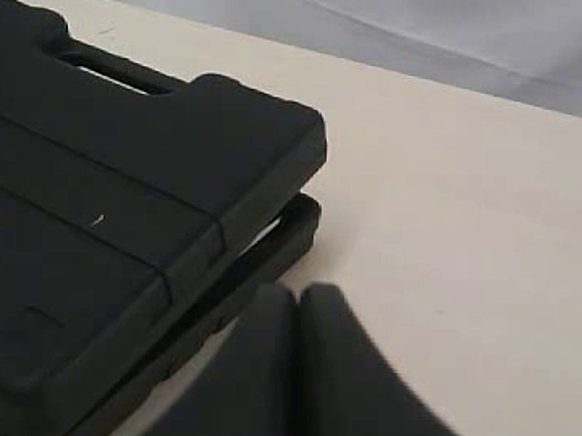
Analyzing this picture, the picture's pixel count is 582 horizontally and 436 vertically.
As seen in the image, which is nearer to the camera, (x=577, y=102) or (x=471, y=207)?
(x=471, y=207)

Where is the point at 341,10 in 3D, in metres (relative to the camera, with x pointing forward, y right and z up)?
(1.027, 0.067, 0.272)

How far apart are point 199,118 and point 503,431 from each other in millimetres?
209

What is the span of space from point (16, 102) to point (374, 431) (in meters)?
0.383

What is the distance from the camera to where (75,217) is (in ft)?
1.173

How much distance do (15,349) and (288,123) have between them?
0.589 feet

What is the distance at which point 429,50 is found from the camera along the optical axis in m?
1.034

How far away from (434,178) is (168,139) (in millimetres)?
217

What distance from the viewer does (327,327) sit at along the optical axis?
0.101 meters

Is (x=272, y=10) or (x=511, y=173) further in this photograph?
(x=272, y=10)

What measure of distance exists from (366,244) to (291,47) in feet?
0.995

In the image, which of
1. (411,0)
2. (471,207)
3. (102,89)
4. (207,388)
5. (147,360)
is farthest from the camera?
(411,0)

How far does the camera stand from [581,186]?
1.842 ft

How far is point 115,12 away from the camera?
0.743 metres

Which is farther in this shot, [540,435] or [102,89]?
[102,89]

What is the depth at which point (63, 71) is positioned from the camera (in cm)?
44.3

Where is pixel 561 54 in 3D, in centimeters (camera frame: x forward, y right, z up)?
(99.6, 33.9, 20.6)

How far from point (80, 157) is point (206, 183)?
0.215 feet

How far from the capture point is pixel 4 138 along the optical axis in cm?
39.7

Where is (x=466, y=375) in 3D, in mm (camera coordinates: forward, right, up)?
(393, 84, -75)

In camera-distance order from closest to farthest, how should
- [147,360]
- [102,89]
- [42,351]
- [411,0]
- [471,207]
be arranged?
1. [42,351]
2. [147,360]
3. [102,89]
4. [471,207]
5. [411,0]

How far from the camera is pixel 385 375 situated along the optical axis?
0.091 metres

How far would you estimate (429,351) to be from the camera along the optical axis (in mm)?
403
